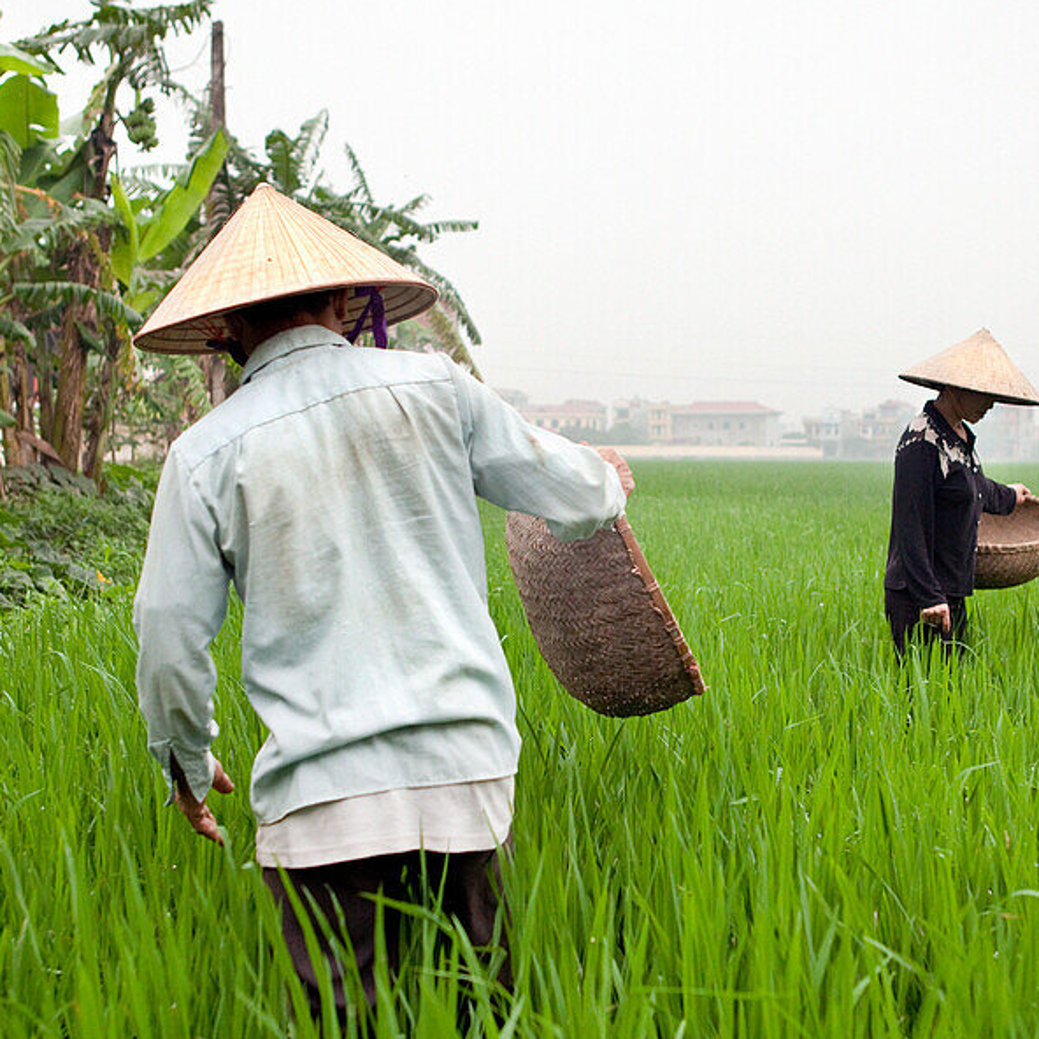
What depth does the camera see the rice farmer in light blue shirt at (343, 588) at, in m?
approximately 2.100 m

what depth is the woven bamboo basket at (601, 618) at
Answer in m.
approximately 2.488 m

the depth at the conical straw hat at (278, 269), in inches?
approximately 83.0 in

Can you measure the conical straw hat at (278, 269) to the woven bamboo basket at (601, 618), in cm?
approximately 74.0 cm

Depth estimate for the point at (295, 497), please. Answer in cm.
approximately 208.2 cm

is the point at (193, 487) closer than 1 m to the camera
no

